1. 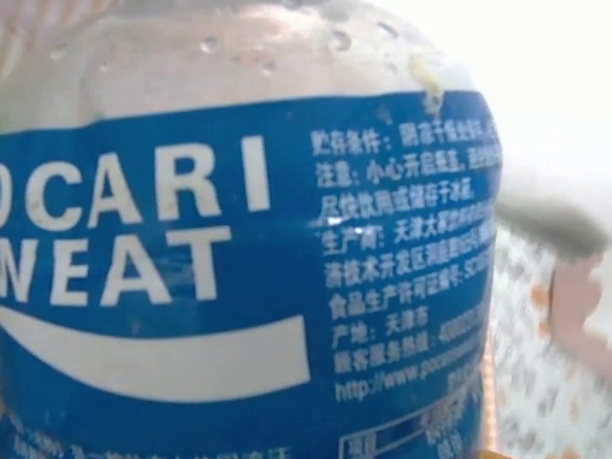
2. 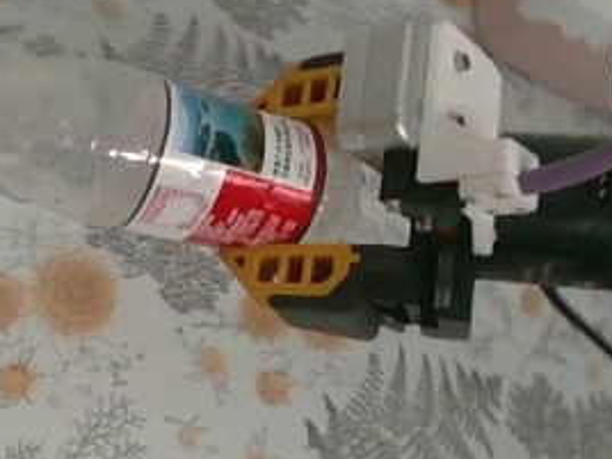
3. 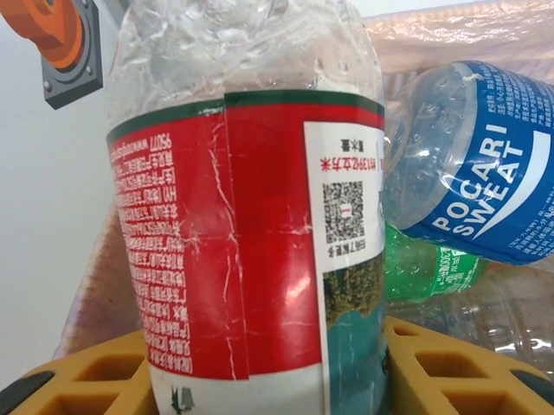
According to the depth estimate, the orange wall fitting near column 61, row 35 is 0.268 meters from the camera.
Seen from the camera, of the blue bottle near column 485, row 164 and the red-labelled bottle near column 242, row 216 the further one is the blue bottle.
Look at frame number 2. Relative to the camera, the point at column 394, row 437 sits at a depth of 0.512 meters.
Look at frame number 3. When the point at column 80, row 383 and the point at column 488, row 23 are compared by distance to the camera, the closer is the point at column 80, row 383.
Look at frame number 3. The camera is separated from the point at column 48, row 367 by 0.066 meters.
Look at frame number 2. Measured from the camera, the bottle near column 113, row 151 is 0.299 meters away.
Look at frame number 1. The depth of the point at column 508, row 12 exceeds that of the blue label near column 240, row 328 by 0.439 meters.
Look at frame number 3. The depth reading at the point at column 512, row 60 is 0.124 meters.
